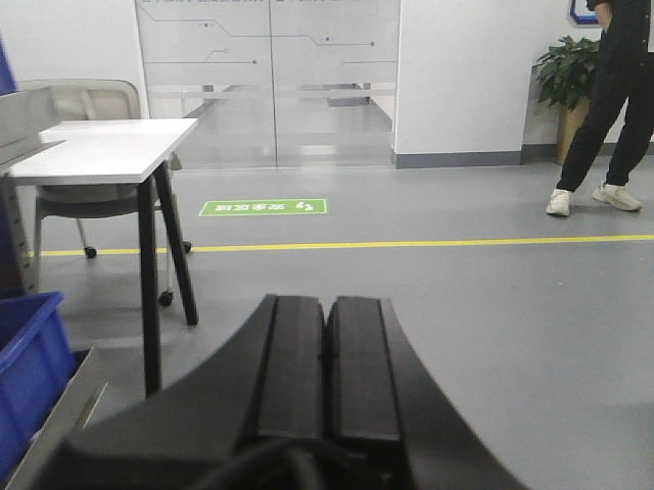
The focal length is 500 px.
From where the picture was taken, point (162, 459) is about 0.2 feet away.
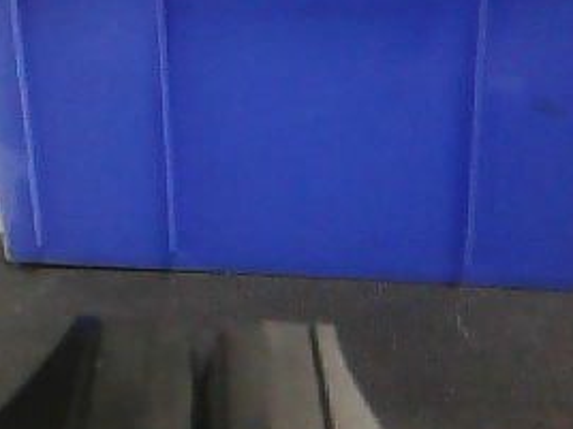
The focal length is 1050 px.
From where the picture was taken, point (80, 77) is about 1.5 feet away.
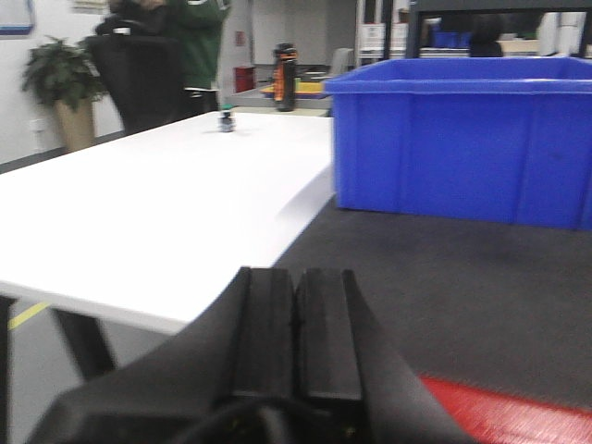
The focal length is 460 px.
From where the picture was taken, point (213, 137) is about 4.0 feet away.
